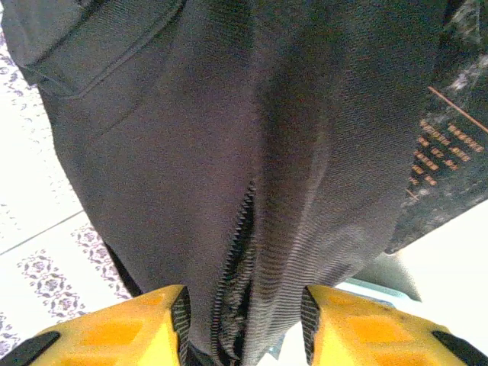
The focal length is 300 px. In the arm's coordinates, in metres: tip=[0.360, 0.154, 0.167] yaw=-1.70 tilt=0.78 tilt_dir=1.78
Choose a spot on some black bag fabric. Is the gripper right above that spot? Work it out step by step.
Black bag fabric: at (212, 137)
Where the gripper would land: (371, 172)
Error right in the picture ~ -0.075 m
Error up in the picture ~ 0.004 m
Picture right, in the arm's axes = (cos(yaw), sin(yaw)) = (cos(-1.70), sin(-1.70)) = (-0.129, -0.992)
Picture up, in the arm's axes = (-sin(yaw), cos(yaw)) = (0.992, -0.129)
Move = error right * picture right + error up * picture up = -0.075 * (-0.129, -0.992) + 0.004 * (0.992, -0.129) = (0.014, 0.074) m
New position = tip + move = (0.360, 0.154) + (0.014, 0.074) = (0.374, 0.228) m
Length of the move = sqrt(0.014**2 + 0.074**2) = 0.075 m
Lined up (within 0.02 m)? 0.075 >= 0.02, so no
